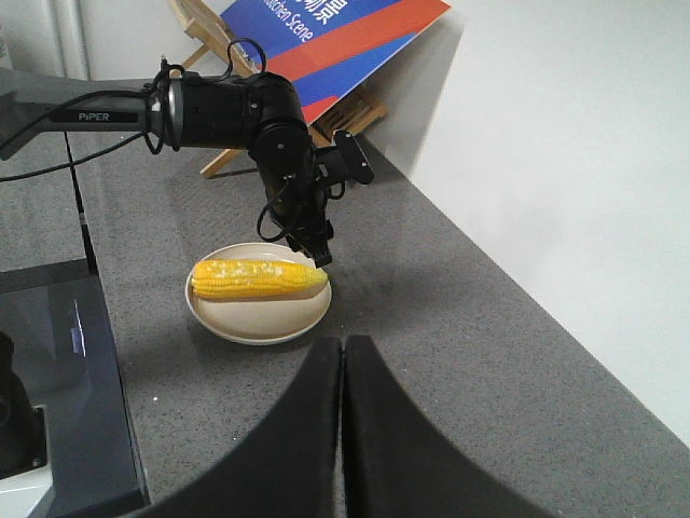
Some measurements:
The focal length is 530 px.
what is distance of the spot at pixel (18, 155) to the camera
89.7 cm
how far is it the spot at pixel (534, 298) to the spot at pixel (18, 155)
87.2 cm
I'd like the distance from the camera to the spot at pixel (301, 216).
56.7 cm
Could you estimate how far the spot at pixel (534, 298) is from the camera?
82.3 cm
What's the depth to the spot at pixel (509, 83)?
78.6 cm
